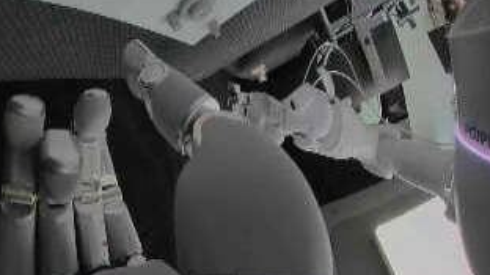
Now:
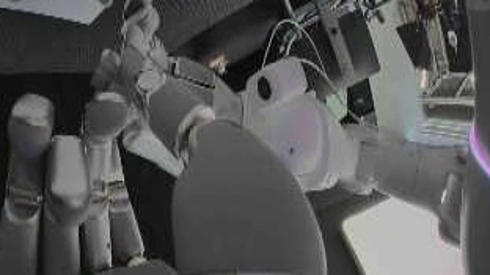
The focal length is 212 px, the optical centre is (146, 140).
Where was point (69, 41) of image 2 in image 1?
[172, 57]
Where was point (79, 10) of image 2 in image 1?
[191, 36]
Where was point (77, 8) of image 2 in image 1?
[191, 35]
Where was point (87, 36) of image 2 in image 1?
[184, 54]
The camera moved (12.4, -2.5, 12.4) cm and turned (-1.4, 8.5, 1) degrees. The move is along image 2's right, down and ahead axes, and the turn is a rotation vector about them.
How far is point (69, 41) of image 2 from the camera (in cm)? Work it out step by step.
In image 1: (172, 57)
Lens distortion: too large to triangulate
Depth by eye ≈ 35.0 cm
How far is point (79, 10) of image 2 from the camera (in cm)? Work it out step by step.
In image 1: (191, 36)
Lens distortion: too large to triangulate
Depth by eye ≈ 27.7 cm
